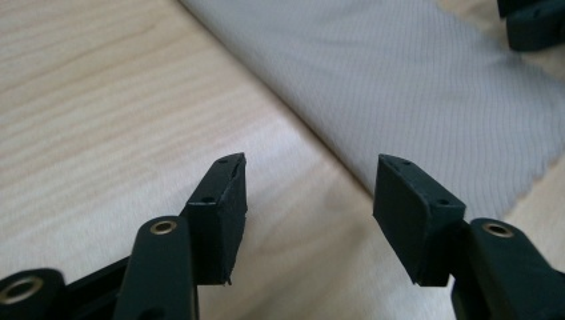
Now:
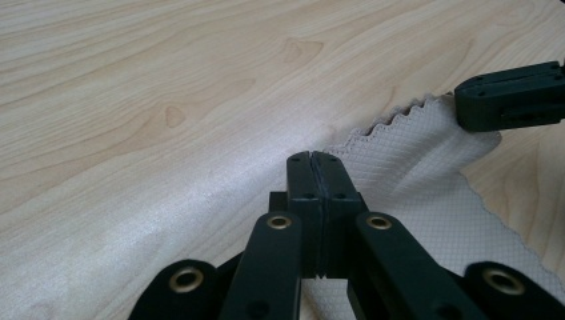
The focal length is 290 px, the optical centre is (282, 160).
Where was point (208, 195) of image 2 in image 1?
out of view
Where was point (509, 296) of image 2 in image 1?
on the gripper
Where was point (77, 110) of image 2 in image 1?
out of view
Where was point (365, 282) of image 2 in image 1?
on the gripper
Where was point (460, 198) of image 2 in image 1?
out of view
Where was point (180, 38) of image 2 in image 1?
out of view
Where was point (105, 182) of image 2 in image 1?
out of view
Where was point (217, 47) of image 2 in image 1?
out of view
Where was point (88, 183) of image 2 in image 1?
out of view
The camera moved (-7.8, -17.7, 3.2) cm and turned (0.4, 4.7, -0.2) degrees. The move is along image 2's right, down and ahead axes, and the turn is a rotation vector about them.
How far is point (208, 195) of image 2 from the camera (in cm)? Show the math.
Same point in image 1: out of view, so can't triangulate
Depth by eye ≈ 15.4 cm
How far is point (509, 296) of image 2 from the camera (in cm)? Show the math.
Same point in image 1: it moves with the camera, so can't triangulate
Depth by eye ≈ 5.2 cm
